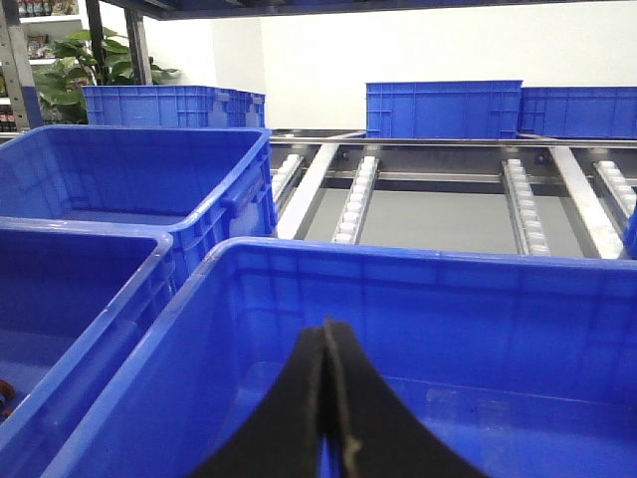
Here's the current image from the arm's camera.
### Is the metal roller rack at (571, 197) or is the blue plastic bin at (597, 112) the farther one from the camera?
blue plastic bin

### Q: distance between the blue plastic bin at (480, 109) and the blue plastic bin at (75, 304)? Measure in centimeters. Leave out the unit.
119.7

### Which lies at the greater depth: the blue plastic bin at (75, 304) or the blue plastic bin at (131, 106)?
blue plastic bin at (131, 106)

